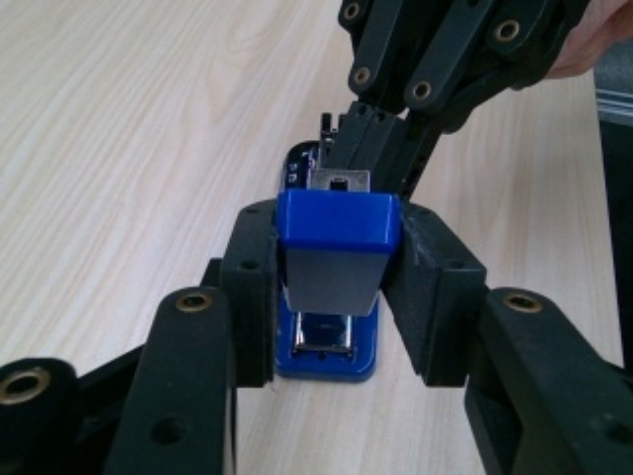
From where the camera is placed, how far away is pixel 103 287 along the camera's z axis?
220 millimetres

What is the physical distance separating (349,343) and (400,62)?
0.120m

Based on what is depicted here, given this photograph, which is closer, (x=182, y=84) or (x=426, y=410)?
(x=426, y=410)

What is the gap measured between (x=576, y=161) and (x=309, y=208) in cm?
23.9

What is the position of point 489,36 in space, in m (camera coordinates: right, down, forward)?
(0.041, -0.047, 0.101)

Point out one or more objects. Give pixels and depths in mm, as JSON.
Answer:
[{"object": "blue lid", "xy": [337, 222], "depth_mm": 87}]

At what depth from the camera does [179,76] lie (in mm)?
309

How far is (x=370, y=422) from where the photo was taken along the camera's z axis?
0.608ft

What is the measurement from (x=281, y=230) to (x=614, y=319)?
19.8 centimetres

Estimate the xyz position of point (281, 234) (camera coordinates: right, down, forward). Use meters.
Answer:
(-0.007, -0.001, 0.087)

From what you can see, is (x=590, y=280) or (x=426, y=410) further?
(x=590, y=280)

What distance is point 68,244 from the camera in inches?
9.23

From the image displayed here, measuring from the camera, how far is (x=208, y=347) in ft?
0.199

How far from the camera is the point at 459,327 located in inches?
3.09

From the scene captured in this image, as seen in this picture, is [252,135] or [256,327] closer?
[256,327]

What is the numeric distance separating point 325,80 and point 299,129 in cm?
5.1

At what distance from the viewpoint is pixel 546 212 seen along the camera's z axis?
9.51 inches

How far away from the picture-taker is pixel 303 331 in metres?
0.193
